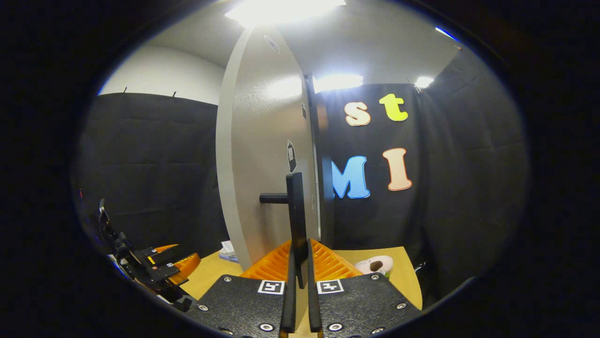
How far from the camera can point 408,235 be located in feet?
0.752

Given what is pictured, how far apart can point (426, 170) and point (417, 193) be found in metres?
0.056

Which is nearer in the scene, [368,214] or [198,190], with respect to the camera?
[368,214]

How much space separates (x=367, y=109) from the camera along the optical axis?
0.287m

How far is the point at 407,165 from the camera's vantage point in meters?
0.244

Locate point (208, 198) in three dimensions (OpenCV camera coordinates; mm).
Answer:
(-331, 103, 452)

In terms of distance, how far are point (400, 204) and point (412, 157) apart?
0.363ft

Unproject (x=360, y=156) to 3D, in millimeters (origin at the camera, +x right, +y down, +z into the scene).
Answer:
(118, -37, 280)

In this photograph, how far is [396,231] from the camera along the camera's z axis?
24.0 cm

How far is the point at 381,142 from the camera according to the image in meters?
0.270

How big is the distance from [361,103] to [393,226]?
31.3 cm

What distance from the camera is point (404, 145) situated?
0.825ft

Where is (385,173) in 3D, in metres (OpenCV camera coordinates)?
(0.164, 0.002, 0.260)

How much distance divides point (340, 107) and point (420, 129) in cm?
19.7

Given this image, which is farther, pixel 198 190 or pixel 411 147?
pixel 198 190

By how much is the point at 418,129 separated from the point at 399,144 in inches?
2.74

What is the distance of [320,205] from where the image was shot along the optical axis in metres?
0.144

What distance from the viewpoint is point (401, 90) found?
0.856ft

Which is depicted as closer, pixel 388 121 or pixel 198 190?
pixel 388 121

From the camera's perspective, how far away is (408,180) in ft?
0.787

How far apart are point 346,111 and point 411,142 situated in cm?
16.5
